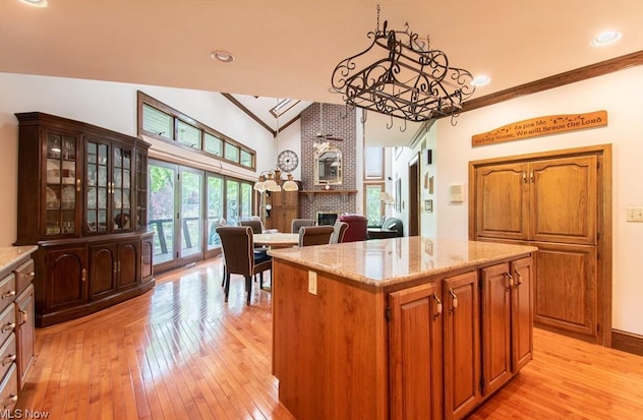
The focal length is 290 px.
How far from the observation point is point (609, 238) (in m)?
2.49

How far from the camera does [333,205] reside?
9.35 meters

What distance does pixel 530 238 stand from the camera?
2944mm

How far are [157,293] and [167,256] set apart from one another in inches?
57.1

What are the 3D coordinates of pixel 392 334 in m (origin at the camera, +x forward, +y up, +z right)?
(1.21, -0.51, 0.29)

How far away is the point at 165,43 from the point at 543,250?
3761mm

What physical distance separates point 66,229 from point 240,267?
1.81 metres

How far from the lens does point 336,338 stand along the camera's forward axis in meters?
1.38

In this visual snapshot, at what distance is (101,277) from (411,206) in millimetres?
6072

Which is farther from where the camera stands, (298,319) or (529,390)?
(529,390)

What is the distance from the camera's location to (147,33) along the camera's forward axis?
2.07 metres

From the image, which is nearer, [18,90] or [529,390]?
[529,390]

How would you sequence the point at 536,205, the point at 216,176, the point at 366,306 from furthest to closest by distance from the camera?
the point at 216,176 → the point at 536,205 → the point at 366,306

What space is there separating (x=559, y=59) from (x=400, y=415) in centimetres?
293

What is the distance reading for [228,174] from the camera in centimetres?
710

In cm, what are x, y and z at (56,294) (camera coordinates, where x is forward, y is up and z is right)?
(290, -84, -262)

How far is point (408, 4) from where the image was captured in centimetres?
177

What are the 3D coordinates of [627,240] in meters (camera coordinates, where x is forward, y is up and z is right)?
(2.44, -0.25, 2.54)

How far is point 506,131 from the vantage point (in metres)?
3.10

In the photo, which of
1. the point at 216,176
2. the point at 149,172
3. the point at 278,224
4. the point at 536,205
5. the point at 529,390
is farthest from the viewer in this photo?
the point at 278,224

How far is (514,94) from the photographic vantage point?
305cm

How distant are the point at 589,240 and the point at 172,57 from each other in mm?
3901
